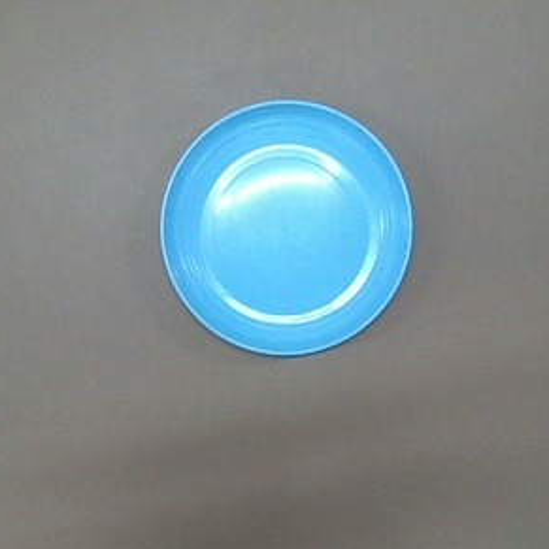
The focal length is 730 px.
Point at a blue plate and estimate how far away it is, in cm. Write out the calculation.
Position in the image: (285, 204)
Edge pixels: (286, 102), (286, 355)
Size in the image = 355 - 102 = 253 px
Actual size ≈ 19.8 cm
Distance from the camera = focal length × actual size / size in the image = 730 × 19.8 / 253 = 57.1 cm
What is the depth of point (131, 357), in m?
0.61
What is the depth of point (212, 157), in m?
0.57
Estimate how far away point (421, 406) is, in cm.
61.8
